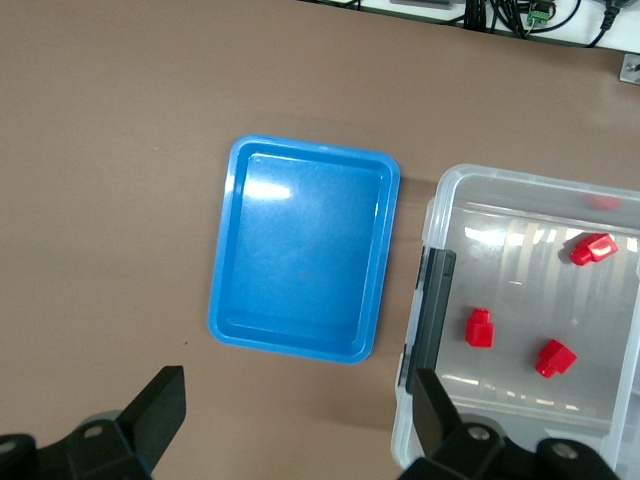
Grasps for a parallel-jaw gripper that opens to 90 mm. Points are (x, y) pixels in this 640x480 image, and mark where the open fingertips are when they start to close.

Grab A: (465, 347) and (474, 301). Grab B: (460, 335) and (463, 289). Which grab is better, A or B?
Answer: A

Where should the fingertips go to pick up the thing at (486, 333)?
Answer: [[458, 310], [493, 343]]

